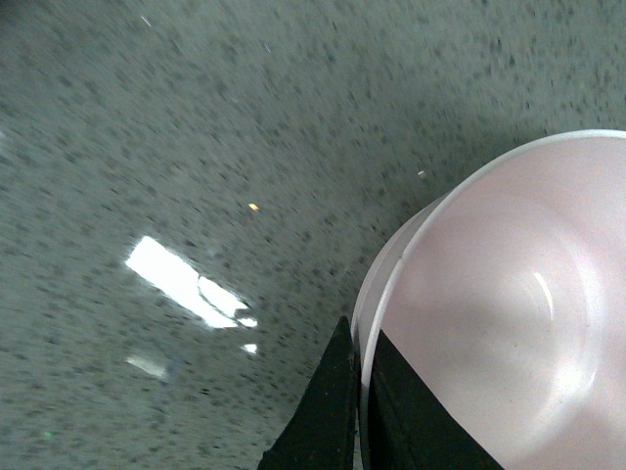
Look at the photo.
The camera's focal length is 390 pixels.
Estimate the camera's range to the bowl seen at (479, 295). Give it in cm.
13.6 cm
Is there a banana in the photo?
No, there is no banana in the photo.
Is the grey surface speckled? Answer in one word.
Yes
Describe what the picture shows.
Dark gripper fingers hold the rim of a pale pinkish-white bowl over a speckled grey surface with bright reflections.
